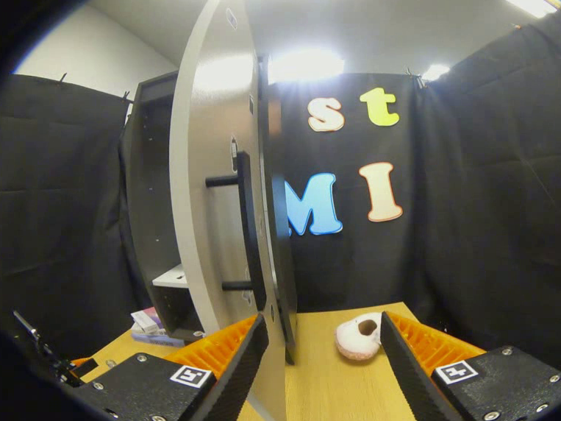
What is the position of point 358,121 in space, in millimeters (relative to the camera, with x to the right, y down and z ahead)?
(374, -512, 1057)

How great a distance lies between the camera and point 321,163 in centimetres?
106.3

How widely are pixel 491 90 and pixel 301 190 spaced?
0.970 meters

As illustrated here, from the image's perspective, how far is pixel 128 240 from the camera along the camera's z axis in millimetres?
871

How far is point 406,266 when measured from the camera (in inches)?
36.88

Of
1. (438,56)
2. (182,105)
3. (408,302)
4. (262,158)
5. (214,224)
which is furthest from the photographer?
(438,56)

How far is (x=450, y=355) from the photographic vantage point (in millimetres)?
66

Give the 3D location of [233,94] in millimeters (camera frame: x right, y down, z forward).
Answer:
(-65, -162, 259)

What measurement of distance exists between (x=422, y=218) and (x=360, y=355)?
0.750 metres

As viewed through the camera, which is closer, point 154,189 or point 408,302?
point 154,189

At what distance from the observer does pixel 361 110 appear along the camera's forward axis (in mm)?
1062

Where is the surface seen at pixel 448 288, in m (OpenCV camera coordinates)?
(0.683, 0.378, 0.745)

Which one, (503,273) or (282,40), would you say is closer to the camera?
(503,273)

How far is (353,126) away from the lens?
1.059 metres

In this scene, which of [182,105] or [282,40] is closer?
[182,105]

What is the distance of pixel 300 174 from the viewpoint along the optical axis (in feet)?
3.517

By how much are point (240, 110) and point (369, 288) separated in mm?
988

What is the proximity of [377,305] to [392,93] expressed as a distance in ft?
4.128

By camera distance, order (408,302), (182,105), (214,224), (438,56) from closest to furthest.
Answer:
(182,105), (214,224), (408,302), (438,56)

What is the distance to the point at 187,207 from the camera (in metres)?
0.144

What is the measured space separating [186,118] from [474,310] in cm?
103.8

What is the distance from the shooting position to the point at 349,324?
0.608 metres

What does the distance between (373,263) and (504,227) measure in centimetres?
59.6
